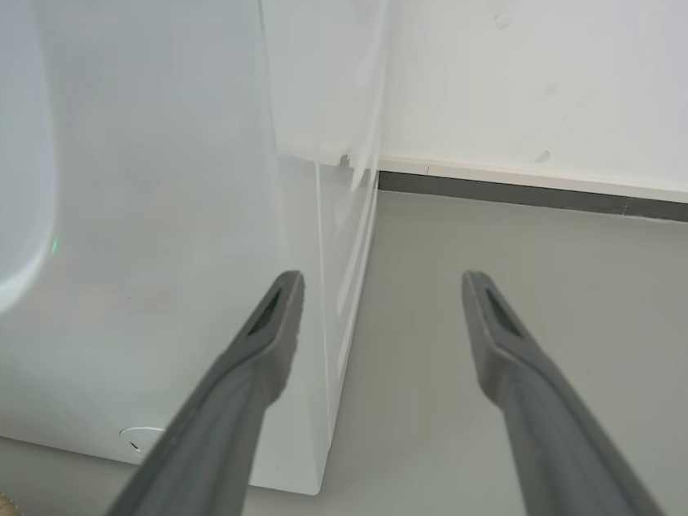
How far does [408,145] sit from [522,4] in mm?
292

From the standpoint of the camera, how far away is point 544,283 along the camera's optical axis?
0.62 metres

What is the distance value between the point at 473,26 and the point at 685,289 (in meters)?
0.55

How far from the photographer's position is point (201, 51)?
0.396ft

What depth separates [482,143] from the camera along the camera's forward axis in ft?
2.41

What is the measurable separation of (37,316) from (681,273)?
2.770 feet

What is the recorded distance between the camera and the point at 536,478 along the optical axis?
0.07 meters

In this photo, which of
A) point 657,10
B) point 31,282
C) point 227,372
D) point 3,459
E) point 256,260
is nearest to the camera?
point 227,372

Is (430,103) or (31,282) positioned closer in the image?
(31,282)

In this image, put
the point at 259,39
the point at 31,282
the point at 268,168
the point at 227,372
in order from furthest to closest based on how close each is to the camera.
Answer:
the point at 31,282, the point at 268,168, the point at 259,39, the point at 227,372

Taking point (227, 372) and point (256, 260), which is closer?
point (227, 372)

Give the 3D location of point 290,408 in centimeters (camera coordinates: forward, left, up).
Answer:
(27.2, 3.6, -10.1)

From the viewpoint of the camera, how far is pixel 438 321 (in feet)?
1.87

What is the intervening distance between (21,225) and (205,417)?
0.679 feet

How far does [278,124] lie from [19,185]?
0.14 meters

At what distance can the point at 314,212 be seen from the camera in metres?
0.21

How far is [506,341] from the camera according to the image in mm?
83

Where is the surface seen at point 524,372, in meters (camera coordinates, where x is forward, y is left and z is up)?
(0.076, -0.036, -0.023)

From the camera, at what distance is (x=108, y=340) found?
243 millimetres

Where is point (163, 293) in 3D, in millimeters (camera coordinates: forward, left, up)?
(203, 88, -17)

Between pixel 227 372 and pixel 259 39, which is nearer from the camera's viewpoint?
pixel 227 372

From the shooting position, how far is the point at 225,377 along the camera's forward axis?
7.9cm

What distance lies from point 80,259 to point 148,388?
122 mm
